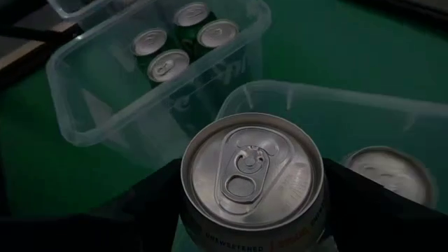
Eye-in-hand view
How far off are the gripper fingertips from the blue can at pixel x=249, y=172 in mm? A rough figure will do. Number only.
19

